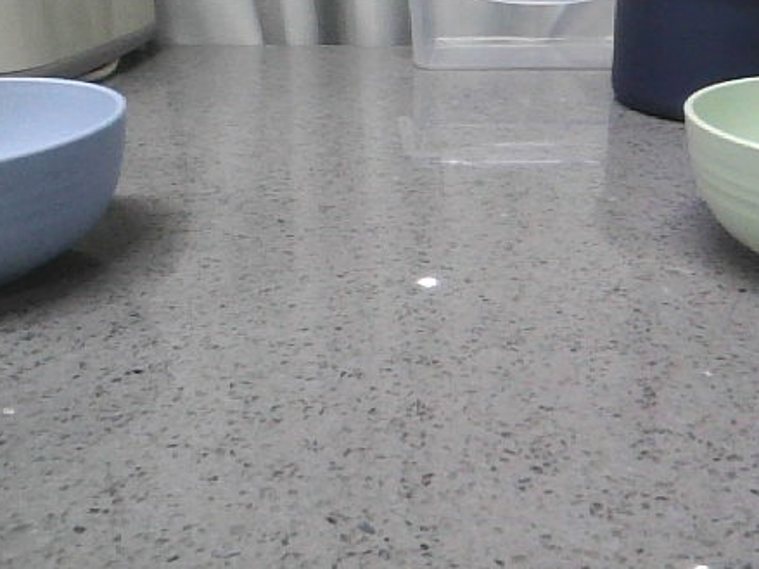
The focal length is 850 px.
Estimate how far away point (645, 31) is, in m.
0.508
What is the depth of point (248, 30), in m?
0.747
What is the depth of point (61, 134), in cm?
36.5
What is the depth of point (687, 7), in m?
0.485
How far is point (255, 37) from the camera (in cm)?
75.0
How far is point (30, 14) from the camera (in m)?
0.512
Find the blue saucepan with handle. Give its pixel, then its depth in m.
(725, 2), 0.473 m
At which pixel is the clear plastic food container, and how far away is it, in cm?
(526, 11), 81.6 cm
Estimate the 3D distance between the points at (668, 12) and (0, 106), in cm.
34.8
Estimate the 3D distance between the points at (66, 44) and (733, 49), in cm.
41.5
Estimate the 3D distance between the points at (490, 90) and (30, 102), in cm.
35.5
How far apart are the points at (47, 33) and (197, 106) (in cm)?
23.9
